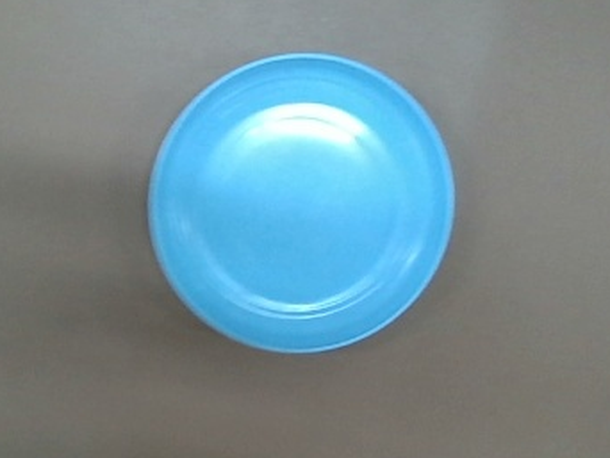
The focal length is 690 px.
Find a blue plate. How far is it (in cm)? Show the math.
Location: (300, 191)
Opposite edges: (178, 295), (424, 111)
Span in pixels = √((424 - 178)² + (295 - 111)²) = 307 px
Real span ≈ 19.9 cm
Distance from the camera = focal length × real span / span in pixels = 690 × 19.9 / 307 = 44.7 cm
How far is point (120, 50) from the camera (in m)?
0.448
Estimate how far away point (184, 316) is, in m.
0.485
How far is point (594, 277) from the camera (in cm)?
49.4
